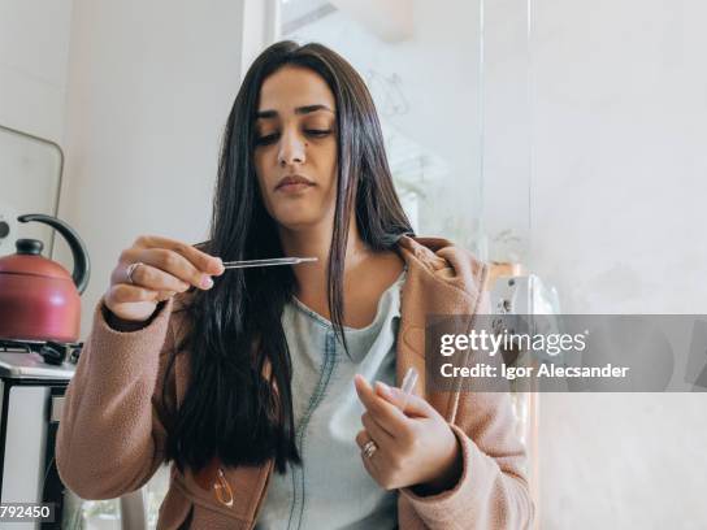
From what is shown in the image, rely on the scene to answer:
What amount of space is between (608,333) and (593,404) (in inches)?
6.5

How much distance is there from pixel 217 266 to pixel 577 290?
1.11 metres

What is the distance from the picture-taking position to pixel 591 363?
1.48 m

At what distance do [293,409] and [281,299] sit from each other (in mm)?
144

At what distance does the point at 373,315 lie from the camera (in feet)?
2.55

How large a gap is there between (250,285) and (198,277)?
0.72ft

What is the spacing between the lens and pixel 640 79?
145 centimetres

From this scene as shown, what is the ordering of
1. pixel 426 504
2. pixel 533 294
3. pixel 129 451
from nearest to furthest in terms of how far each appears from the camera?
1. pixel 426 504
2. pixel 129 451
3. pixel 533 294

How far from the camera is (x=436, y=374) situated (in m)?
0.73

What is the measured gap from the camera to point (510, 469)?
27.8 inches

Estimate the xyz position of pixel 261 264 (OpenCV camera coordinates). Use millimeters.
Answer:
(-94, -1, 661)

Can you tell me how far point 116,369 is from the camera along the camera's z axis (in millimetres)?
629

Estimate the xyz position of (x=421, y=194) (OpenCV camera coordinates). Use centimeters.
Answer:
(16, -16, 147)

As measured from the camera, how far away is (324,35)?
1496 millimetres

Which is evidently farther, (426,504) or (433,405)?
(433,405)

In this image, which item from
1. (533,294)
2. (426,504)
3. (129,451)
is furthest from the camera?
(533,294)

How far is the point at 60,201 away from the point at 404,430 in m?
1.41

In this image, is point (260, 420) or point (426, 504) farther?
point (260, 420)

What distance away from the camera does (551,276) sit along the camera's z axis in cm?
151

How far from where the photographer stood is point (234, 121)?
78 cm

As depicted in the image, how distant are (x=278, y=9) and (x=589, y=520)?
130 cm

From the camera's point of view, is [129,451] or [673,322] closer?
[129,451]

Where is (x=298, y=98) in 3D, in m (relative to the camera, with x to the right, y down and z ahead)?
(-0.06, -0.19, 0.75)
